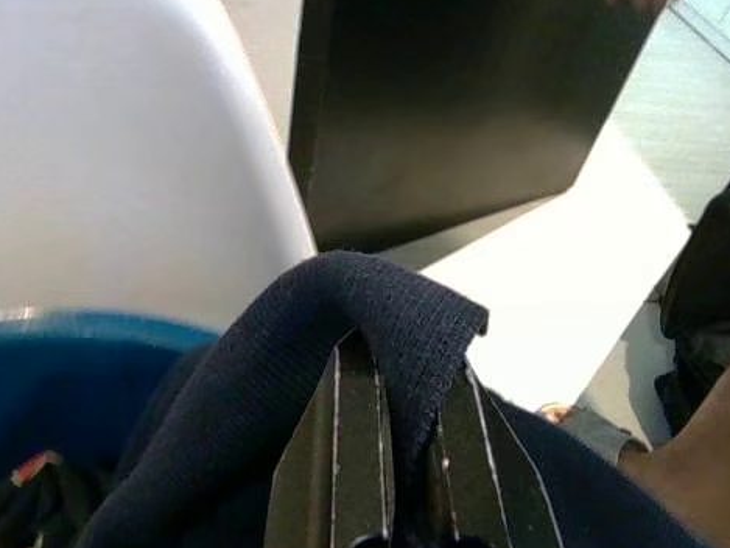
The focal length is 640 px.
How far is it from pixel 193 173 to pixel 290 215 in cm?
5.4

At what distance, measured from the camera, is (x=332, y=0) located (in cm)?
69.1

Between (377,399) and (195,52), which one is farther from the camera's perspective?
(195,52)

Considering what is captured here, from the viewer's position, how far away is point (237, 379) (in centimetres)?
10.0

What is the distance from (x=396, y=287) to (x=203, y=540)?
0.06 m

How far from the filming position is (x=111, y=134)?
0.965ft

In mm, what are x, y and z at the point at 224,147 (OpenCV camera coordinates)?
(-69, -62, 311)

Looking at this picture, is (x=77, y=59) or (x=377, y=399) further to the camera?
(x=77, y=59)

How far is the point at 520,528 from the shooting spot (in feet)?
0.21

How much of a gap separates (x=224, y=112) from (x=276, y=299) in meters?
0.23

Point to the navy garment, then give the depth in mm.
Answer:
(374, 318), 84 mm

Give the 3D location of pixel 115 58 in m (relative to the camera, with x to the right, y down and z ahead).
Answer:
(-0.112, -0.097, 0.284)

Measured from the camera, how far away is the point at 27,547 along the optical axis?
287 mm

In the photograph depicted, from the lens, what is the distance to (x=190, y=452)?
4.05 inches

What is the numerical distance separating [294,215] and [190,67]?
90 millimetres

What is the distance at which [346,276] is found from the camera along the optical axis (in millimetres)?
91

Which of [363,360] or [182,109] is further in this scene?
[182,109]

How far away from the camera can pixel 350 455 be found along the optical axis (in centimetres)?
6.9
